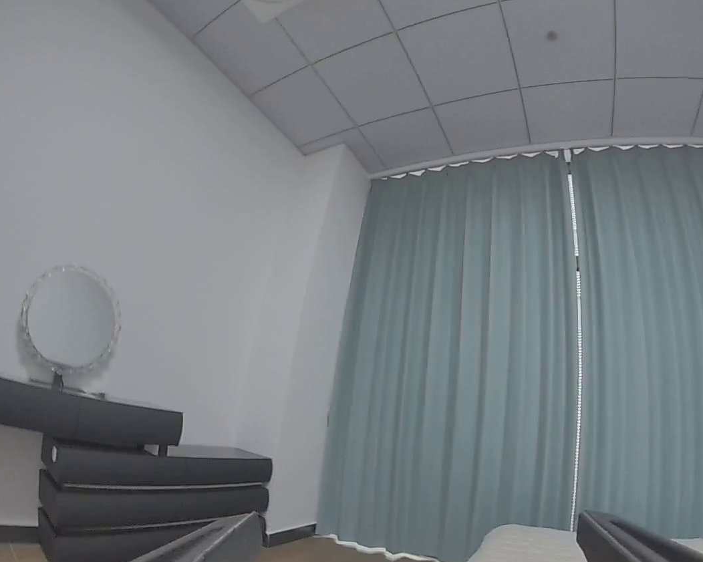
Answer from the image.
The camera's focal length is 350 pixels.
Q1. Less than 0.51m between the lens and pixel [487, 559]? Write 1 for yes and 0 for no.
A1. 0

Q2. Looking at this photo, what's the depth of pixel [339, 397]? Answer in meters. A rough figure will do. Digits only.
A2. 2.4

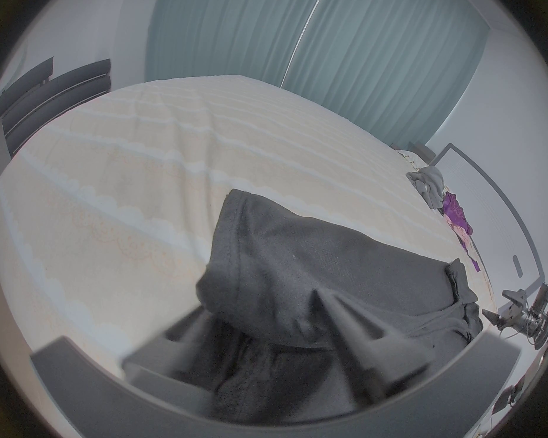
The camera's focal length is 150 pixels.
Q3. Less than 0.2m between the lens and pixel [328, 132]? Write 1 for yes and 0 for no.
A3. 0

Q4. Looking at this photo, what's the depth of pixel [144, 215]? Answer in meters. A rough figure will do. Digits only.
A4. 0.1

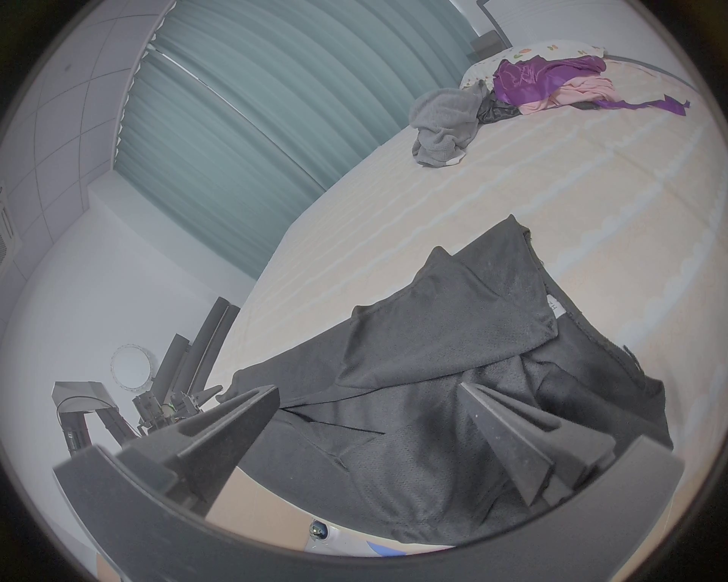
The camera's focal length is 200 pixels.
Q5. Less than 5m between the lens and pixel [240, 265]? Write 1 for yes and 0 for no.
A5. 1

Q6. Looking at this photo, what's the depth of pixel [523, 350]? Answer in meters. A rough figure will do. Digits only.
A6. 0.1

